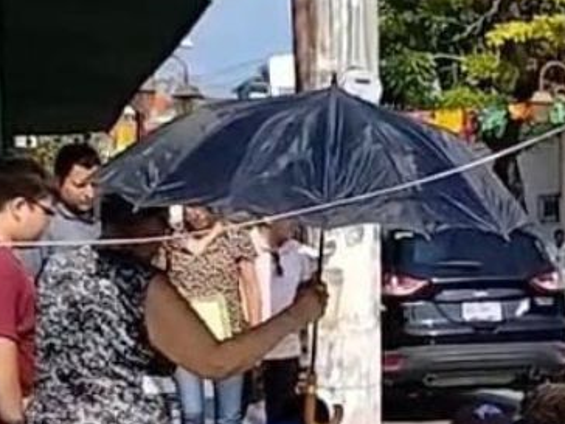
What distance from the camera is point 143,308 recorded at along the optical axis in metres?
5.21

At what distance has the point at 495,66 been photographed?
2728 cm

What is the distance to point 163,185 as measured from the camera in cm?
541

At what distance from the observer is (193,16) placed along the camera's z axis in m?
12.0

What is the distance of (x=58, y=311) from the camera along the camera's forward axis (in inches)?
206

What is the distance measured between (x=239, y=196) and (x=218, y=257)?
4.11 meters

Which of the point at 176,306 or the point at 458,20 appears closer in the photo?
the point at 176,306

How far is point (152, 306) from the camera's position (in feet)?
17.1

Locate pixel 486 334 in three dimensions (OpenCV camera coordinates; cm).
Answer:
(169, 102, 1424)

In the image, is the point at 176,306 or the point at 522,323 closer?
the point at 176,306

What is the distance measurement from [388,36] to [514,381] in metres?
14.7

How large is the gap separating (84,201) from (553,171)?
2636 centimetres

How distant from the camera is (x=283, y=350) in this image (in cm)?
692

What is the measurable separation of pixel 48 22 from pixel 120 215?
6895mm

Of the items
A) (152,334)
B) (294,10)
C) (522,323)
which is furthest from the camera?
(522,323)

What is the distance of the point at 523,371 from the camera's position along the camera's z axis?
1432 cm

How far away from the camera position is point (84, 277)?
5.24 metres

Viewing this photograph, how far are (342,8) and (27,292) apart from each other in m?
1.99

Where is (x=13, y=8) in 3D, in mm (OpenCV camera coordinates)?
(-1725, -1305, 11411)

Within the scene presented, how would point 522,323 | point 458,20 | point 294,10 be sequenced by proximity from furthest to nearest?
point 458,20 > point 522,323 > point 294,10

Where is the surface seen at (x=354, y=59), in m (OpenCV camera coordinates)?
(0.30, -0.62, 7.14)

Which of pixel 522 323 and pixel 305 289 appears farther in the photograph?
pixel 522 323

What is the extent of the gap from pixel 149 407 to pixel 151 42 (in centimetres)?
842
